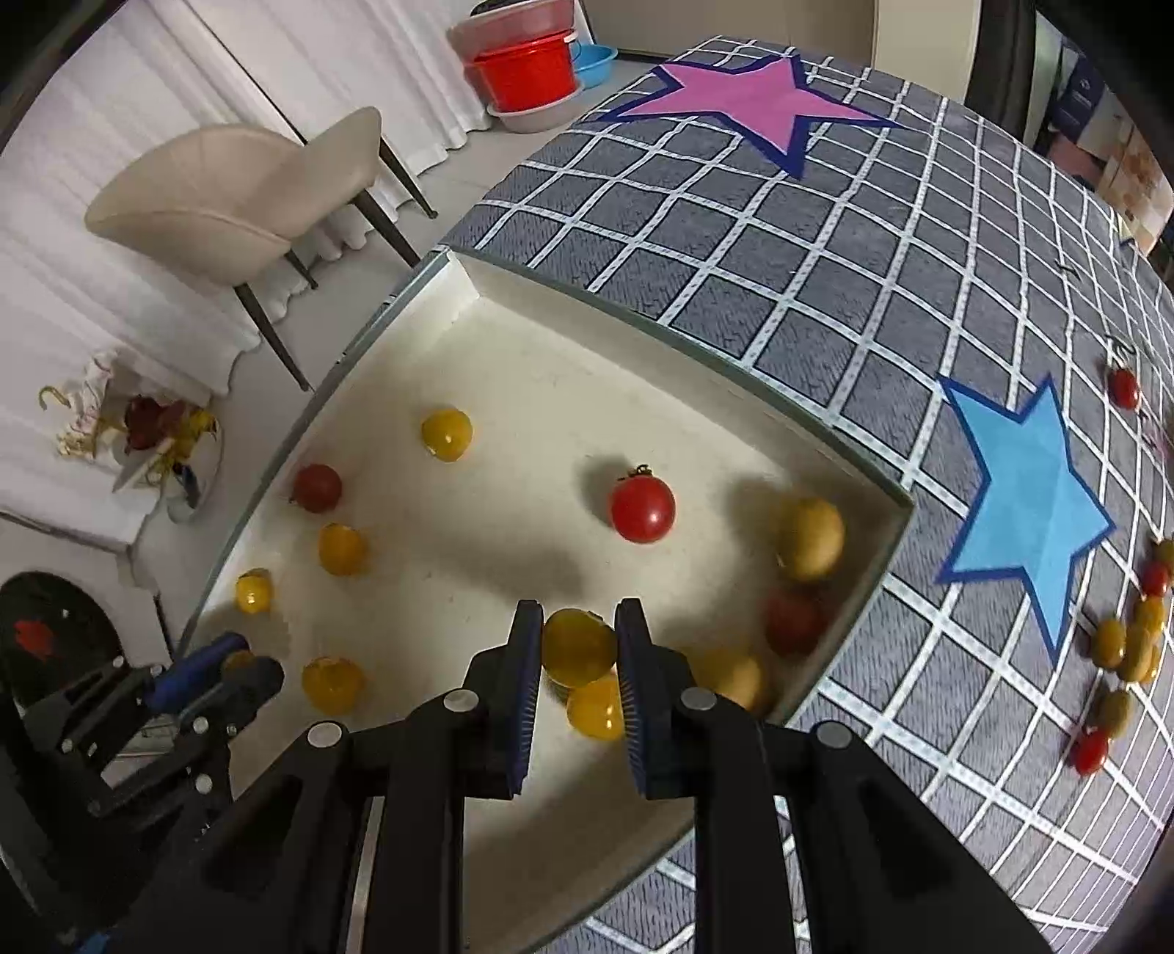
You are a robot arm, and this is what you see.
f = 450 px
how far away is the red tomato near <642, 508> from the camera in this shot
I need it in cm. I'd estimate 13.7 centimeters.
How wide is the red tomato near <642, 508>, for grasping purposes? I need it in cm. roughly 2.2 centimeters
